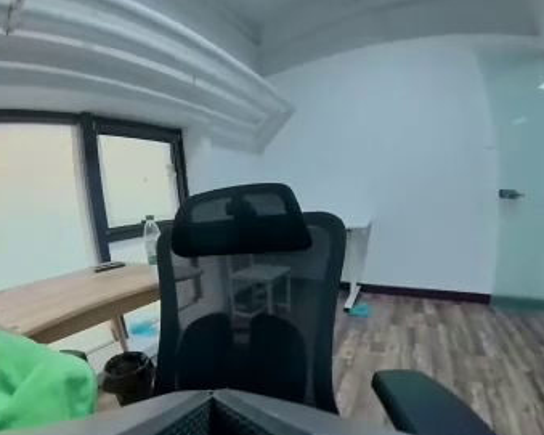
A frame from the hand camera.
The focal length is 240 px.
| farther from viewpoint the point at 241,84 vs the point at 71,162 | the point at 241,84 |
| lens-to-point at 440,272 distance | 7 feet |
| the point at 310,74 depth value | 9 feet |
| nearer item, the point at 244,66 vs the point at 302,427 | the point at 302,427 |
